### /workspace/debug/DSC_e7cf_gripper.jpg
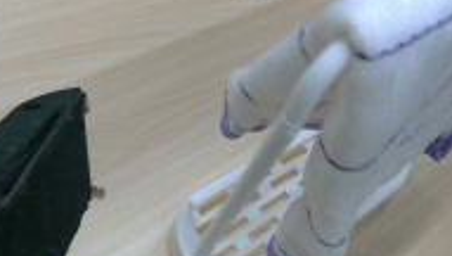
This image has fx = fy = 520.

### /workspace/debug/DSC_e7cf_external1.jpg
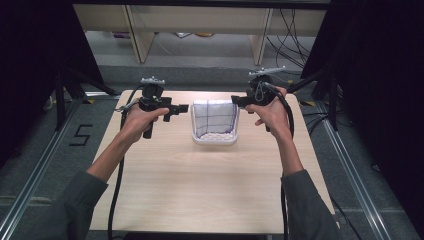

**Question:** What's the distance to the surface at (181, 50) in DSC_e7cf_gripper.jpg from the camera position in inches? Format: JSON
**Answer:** {"result_in": 14.6}

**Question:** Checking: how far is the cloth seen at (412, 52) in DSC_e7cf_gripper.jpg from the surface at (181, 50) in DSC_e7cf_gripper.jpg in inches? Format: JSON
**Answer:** {"result_in": 9.9}

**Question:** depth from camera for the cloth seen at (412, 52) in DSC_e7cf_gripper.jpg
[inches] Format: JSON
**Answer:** {"result_in": 5.4}

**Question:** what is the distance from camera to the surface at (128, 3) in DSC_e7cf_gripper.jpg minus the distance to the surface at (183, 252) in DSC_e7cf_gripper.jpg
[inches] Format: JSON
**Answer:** {"result_in": 4.6}

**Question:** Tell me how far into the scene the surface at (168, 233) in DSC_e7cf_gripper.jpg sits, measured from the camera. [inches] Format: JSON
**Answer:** {"result_in": 11.7}

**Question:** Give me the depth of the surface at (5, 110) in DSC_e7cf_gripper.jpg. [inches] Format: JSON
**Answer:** {"result_in": 12.4}

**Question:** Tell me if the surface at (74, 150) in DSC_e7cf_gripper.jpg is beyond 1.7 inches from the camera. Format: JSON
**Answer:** {"result": true}

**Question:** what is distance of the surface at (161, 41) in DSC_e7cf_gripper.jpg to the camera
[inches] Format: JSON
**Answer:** {"result_in": 14.6}

